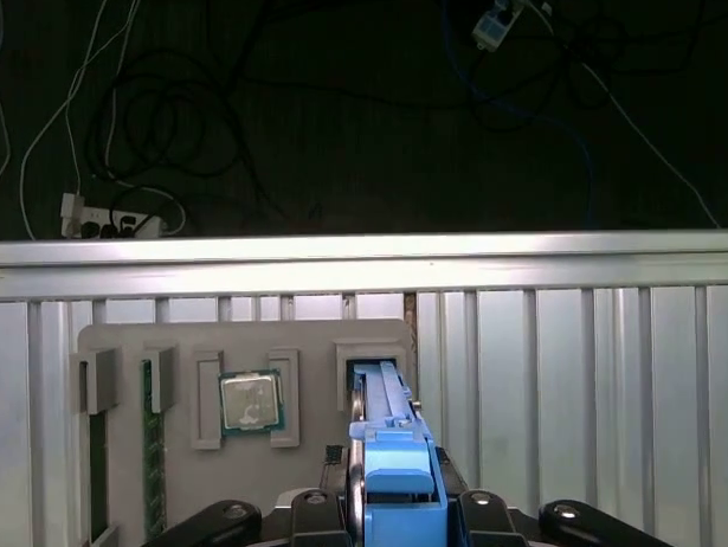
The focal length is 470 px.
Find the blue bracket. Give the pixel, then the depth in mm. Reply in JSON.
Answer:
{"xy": [398, 478], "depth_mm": 123}

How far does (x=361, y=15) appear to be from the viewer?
44.52 inches

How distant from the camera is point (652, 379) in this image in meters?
0.312

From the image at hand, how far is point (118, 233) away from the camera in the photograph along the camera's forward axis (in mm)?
1078

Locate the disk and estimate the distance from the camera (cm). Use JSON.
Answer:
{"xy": [382, 396], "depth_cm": 19.6}

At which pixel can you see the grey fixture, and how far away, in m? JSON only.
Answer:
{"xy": [305, 348], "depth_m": 0.293}

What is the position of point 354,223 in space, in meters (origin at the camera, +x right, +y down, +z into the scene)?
(-0.023, -0.120, 1.125)

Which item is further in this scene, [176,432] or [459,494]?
[176,432]

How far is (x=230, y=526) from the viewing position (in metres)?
0.098

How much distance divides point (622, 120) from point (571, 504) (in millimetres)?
1288

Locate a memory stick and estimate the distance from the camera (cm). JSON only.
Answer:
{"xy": [153, 443], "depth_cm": 27.0}

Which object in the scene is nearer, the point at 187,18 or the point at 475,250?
the point at 475,250

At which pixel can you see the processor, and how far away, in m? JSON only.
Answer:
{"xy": [250, 403], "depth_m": 0.278}

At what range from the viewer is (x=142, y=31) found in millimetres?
1120

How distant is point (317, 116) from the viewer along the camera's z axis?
44.36 inches

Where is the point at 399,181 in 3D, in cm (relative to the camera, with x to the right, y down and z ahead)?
(8.6, -22.1, 113.3)

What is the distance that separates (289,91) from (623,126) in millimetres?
829

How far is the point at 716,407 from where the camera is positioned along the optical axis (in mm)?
313

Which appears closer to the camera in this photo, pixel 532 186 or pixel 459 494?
pixel 459 494

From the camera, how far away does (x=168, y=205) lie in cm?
111.2

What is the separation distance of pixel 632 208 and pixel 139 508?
1.234 meters

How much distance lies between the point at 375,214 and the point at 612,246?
2.749 feet
